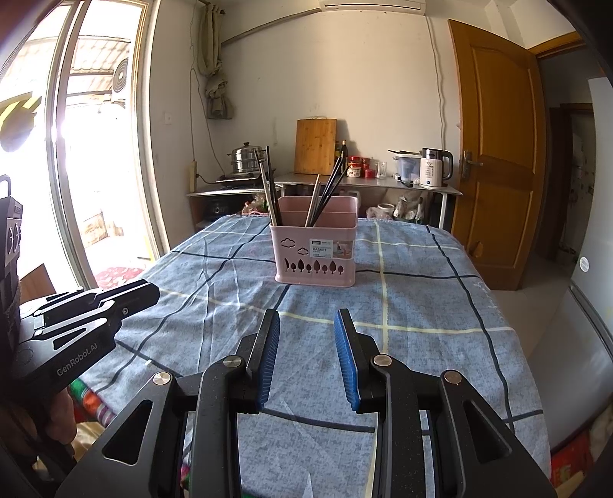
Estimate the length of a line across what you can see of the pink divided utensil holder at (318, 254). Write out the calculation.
Real size ~ 14.0 cm
Opposite edges: (272, 238), (354, 242)
Apparent size = sqrt((354 - 272)**2 + (242 - 238)**2) = 82 px
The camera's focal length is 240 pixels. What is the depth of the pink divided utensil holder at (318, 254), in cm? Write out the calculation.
Distance = focal length * real size / apparent size = 240 * 14.0 / 82 = 41.0 cm
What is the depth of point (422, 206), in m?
1.533
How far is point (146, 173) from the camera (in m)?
1.239
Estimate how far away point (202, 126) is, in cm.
154.0
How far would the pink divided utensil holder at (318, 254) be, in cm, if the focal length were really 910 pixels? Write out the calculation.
Distance = focal length * real size / apparent size = 910 * 14.0 / 82 = 155.4 cm
